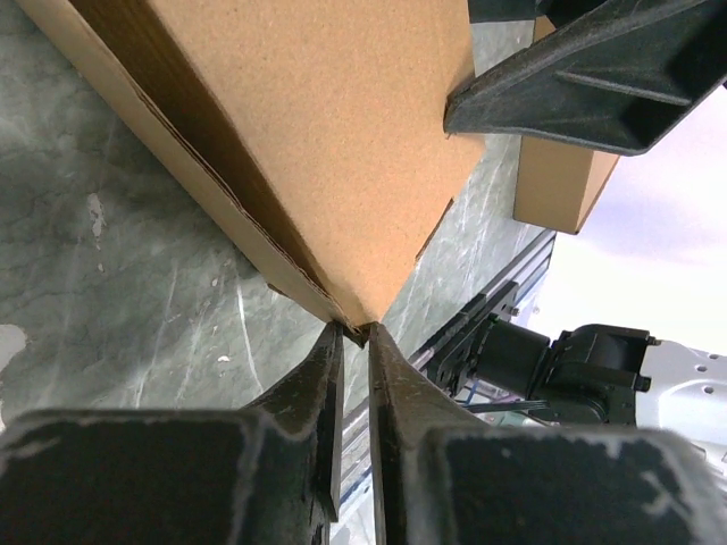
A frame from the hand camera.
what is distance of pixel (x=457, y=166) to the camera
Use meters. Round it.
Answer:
About 0.16 meters
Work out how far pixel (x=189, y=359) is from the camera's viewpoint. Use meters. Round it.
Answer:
About 0.15 meters
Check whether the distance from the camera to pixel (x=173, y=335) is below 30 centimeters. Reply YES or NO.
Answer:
YES
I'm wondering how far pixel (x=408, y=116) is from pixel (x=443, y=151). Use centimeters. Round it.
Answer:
About 3 centimeters
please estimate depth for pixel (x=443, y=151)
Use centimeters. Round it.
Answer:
About 15 centimeters
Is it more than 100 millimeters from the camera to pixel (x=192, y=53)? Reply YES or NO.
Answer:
NO
